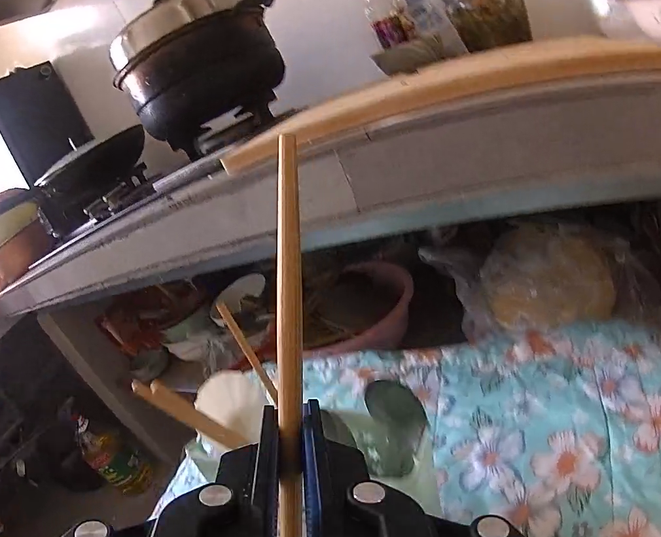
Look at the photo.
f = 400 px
In this image, the depth of pixel (49, 277) is roughly 0.650 m.
In this image, the depth of pixel (506, 132) is roughly 0.272 m.
In this image, the depth of pixel (85, 189) is roughly 0.787 m.
In this image, the depth of pixel (113, 425) is roughly 1.098 m.
